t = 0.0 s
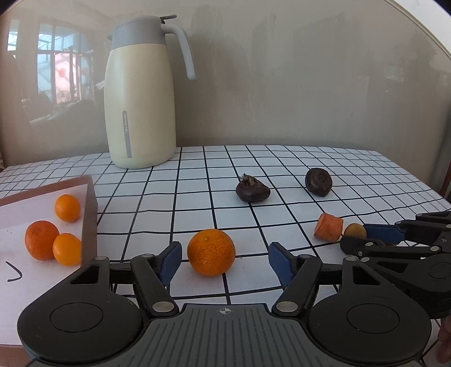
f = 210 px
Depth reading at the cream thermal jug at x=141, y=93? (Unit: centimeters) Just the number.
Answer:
29.0
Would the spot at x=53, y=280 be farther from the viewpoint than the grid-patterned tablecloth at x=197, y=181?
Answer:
No
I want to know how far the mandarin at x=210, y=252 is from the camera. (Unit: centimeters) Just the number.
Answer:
15.7
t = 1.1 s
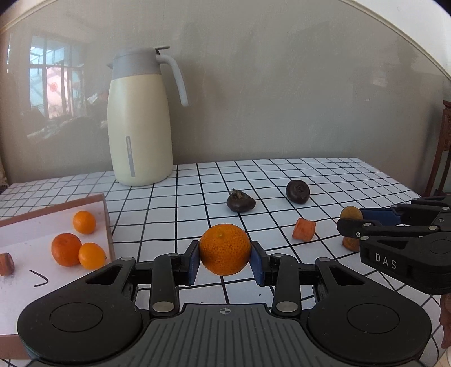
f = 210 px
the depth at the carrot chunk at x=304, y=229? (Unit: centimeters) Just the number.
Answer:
25.3
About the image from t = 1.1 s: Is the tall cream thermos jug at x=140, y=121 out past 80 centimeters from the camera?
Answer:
No
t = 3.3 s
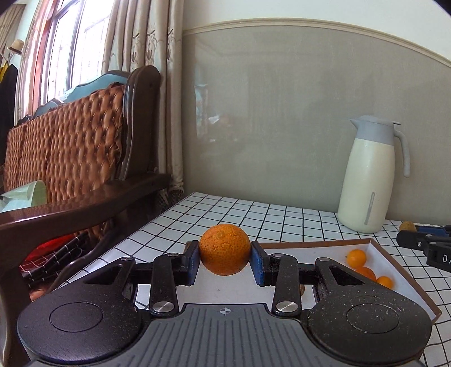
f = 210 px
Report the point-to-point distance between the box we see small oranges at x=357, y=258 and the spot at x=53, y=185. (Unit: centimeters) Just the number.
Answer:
95.8
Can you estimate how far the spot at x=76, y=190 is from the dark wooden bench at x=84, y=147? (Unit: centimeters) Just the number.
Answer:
13.9
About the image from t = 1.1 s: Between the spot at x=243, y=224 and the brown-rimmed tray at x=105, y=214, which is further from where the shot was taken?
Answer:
spot at x=243, y=224
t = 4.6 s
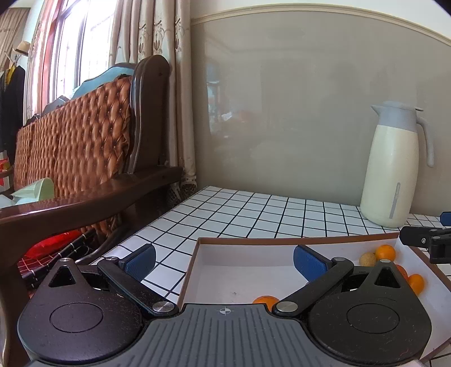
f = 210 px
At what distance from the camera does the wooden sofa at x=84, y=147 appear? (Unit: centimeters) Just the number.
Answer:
55.8
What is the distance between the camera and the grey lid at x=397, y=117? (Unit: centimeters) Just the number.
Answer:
30.5
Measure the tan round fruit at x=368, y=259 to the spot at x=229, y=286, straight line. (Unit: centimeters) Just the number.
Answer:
20.5
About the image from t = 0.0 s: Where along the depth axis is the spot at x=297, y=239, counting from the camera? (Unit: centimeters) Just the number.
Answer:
21.2
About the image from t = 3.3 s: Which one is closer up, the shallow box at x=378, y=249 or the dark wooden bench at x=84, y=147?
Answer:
shallow box
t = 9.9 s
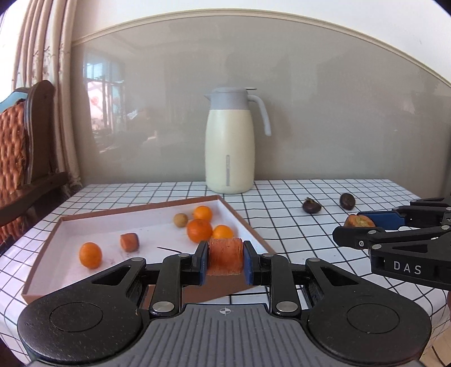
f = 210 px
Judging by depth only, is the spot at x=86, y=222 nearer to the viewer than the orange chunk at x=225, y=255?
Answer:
No
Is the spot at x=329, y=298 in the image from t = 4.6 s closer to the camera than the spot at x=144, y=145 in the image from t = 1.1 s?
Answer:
Yes
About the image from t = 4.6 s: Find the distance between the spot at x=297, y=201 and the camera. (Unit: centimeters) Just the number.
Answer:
52.2
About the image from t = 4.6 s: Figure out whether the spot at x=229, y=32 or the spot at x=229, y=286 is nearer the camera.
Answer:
spot at x=229, y=286
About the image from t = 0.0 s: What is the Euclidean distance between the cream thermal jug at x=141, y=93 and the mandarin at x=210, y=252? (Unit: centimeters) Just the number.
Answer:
27.3
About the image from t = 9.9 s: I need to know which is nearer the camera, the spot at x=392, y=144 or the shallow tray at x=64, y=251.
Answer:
shallow tray at x=64, y=251
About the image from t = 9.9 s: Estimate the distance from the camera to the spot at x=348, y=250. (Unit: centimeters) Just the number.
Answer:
31.3
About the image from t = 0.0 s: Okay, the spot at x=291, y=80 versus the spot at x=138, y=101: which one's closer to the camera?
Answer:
spot at x=138, y=101
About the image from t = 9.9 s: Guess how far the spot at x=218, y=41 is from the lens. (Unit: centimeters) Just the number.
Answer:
52.8
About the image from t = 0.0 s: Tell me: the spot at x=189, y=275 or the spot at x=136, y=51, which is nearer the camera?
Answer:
spot at x=189, y=275
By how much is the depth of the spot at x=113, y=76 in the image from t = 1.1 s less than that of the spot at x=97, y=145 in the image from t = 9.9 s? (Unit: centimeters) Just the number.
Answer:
31.3
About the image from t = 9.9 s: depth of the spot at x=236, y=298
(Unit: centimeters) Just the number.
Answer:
24.1
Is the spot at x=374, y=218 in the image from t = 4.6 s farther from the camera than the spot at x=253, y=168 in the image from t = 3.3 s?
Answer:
No
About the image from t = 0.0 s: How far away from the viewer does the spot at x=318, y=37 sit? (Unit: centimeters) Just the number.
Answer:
37.7
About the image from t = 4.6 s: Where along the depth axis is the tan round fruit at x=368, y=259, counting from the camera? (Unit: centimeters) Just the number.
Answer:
24.7
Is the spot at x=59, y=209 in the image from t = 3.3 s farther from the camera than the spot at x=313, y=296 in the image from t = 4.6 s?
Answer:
Yes
